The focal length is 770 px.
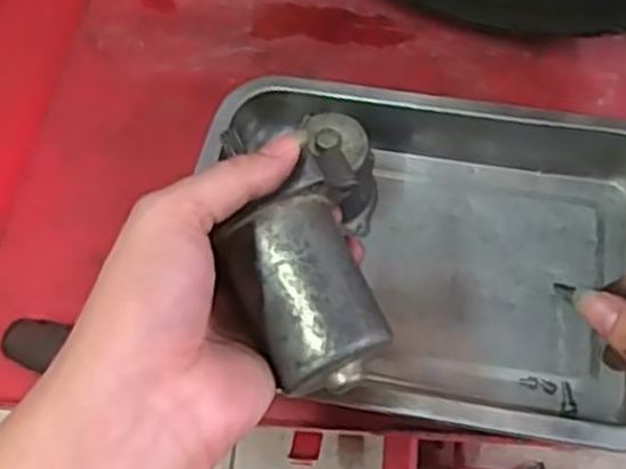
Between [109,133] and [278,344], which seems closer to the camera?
[278,344]

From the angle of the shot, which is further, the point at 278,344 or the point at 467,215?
the point at 467,215

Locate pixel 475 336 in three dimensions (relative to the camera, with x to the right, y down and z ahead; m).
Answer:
(0.103, 0.063, 0.487)

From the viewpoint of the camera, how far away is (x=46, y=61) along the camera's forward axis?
1.986ft

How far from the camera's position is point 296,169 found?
0.313 meters

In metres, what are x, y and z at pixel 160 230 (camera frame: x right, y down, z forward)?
(-0.050, -0.002, 0.271)

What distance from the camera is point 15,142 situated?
1.918 ft

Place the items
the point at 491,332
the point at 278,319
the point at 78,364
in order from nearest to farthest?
the point at 78,364 → the point at 278,319 → the point at 491,332

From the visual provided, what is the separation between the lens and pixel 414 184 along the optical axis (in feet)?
1.771

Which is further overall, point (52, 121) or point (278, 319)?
point (52, 121)

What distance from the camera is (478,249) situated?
514 mm

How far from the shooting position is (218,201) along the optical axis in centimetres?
28.6

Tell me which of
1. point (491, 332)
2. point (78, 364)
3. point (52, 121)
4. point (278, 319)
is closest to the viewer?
point (78, 364)

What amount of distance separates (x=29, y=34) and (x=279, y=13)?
19.4 centimetres

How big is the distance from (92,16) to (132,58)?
5.6 centimetres

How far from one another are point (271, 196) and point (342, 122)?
179 millimetres

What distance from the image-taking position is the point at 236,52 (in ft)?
1.951

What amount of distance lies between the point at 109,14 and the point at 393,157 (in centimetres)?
26.2

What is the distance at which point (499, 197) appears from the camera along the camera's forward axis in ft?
1.724

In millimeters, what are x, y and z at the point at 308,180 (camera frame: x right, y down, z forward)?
(-1, -23, 314)

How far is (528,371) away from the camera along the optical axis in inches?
18.54

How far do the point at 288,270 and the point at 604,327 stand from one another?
0.139 m

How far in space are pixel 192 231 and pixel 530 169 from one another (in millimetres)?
319
